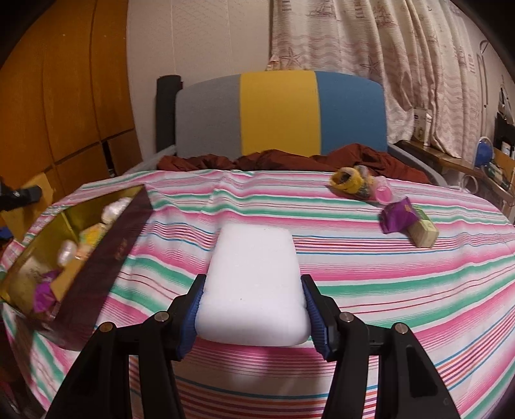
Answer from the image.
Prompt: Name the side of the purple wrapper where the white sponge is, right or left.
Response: left

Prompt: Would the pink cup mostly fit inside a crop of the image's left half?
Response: no

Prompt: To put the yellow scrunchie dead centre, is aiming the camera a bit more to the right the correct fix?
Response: yes

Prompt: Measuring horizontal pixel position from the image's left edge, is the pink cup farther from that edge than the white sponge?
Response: yes

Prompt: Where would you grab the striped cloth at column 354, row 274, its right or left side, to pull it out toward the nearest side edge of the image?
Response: right

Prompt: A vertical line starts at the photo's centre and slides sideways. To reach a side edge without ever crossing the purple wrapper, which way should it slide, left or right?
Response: left

